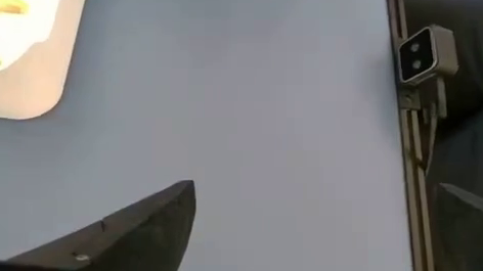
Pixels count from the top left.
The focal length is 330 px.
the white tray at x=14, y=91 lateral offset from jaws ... 16 centimeters left.
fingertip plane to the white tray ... 9 centimeters.
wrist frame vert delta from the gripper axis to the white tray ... 2 centimeters up.
